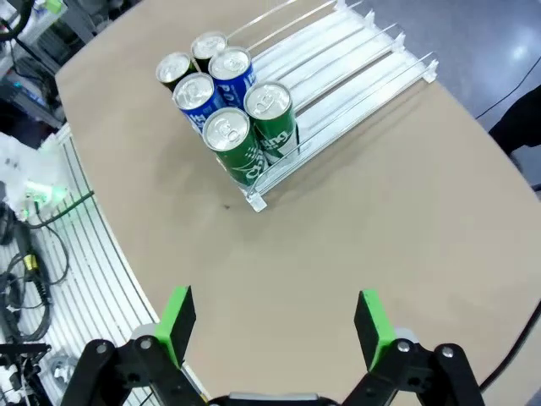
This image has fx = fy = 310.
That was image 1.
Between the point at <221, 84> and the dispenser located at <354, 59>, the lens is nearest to the point at <221, 84>.
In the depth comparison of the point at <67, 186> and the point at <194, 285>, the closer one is the point at <194, 285>.
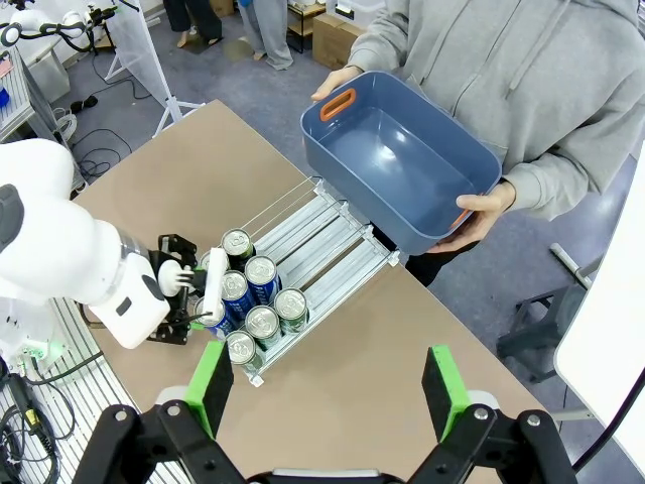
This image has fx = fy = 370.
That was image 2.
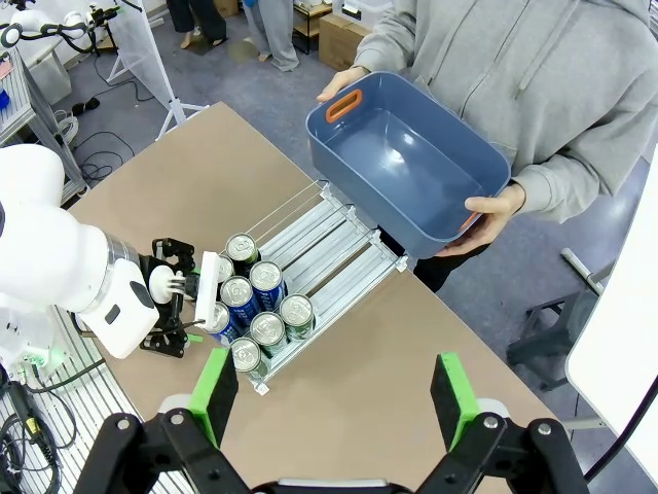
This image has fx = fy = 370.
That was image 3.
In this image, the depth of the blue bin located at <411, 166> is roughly 599 mm.
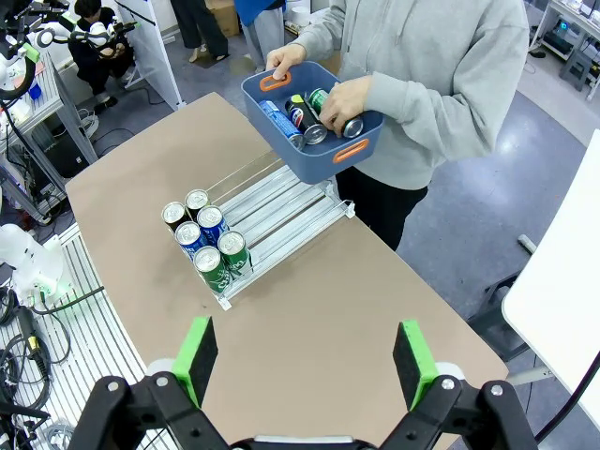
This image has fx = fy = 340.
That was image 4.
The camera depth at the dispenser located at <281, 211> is 812 mm.
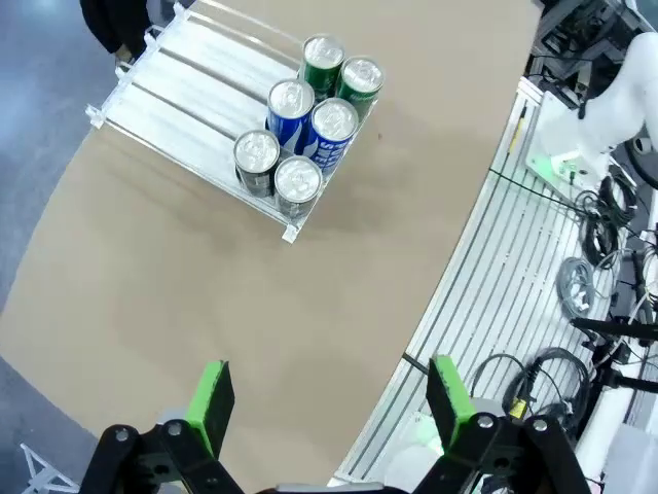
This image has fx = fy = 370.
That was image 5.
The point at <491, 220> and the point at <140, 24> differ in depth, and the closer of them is the point at <491, 220>.
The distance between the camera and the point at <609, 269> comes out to 753 mm.
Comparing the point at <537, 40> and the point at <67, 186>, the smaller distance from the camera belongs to the point at <67, 186>.
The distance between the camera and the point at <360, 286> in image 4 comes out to 723 mm.
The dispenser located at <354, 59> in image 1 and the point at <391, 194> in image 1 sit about 241 mm from each other.
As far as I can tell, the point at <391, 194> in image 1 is 408 mm from the camera.
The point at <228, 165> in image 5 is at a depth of 504 mm.
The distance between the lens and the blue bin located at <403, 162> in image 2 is 602 mm.
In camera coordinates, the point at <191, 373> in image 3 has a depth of 642 mm.
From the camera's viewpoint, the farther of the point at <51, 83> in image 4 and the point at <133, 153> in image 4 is the point at <51, 83> in image 4.
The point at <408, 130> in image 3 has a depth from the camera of 617 mm.
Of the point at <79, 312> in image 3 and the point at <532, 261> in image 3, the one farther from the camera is the point at <532, 261> in image 3.
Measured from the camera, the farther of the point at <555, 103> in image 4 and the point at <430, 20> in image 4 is the point at <555, 103> in image 4.
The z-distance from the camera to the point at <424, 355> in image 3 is 673 mm.
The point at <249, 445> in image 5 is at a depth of 482 mm.
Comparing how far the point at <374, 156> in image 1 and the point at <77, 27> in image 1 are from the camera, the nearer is the point at <374, 156> in image 1.
